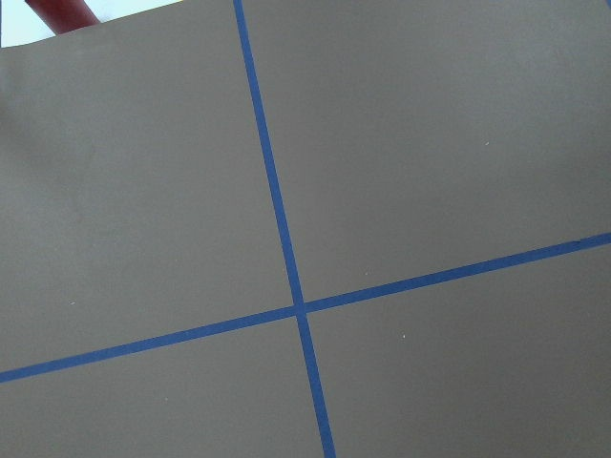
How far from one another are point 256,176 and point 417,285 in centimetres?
20.1

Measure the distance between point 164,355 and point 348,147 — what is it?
0.282m

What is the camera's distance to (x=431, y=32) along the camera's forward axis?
49.7 centimetres

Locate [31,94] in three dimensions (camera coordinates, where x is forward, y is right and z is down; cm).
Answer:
(53.8, -33.5, -16.6)

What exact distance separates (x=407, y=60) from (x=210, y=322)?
1.150 feet

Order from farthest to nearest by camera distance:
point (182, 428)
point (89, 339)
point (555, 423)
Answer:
1. point (89, 339)
2. point (182, 428)
3. point (555, 423)

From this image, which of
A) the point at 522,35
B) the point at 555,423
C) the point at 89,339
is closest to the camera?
the point at 555,423

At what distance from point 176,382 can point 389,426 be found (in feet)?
0.666

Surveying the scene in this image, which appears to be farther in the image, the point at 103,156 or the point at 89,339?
the point at 103,156

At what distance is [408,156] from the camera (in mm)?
459

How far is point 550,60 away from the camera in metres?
0.471

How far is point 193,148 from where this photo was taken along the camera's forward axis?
49.2cm

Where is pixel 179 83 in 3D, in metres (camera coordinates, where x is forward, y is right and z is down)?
(0.517, -0.146, -0.172)

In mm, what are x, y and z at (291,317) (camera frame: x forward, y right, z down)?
(429, -13, 84)

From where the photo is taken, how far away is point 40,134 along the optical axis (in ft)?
1.708

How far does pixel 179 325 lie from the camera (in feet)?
1.444

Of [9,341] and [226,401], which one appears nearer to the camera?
[226,401]

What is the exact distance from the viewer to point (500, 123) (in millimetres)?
458

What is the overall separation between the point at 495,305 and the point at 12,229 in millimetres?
513

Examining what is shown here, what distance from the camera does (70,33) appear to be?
0.557 m

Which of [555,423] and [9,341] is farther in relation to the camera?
[9,341]

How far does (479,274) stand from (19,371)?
46.6 cm

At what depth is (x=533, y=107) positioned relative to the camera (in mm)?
458
